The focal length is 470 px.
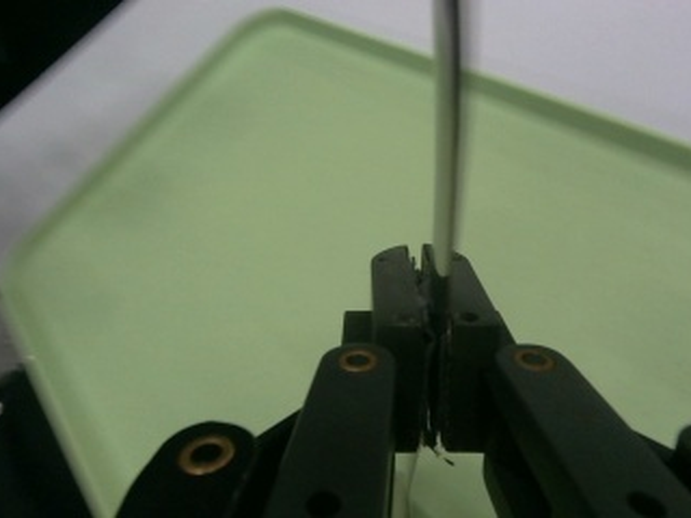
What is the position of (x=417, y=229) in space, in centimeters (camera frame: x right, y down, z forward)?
(3.4, -1.4, 22.0)

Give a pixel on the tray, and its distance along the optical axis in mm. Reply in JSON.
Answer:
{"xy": [242, 216], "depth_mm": 271}

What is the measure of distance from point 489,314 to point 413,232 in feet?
0.460

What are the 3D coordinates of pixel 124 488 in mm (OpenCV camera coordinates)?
(-101, 105, 219)

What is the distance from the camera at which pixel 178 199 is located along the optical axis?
11.78 inches

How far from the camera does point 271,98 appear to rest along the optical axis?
308mm

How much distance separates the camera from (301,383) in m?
0.209

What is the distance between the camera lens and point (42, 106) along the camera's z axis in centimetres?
42.8

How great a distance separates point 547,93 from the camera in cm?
21.3

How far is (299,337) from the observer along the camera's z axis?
22.0 cm

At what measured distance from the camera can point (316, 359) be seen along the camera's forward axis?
21.1 cm

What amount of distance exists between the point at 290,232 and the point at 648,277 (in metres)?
0.166

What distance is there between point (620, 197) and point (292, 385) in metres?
0.161

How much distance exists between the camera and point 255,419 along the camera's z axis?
210 millimetres

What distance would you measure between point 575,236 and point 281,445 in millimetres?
163

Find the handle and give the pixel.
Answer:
(445, 130)

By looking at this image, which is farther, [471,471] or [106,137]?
[106,137]

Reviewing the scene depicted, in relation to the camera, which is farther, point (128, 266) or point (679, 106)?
point (128, 266)
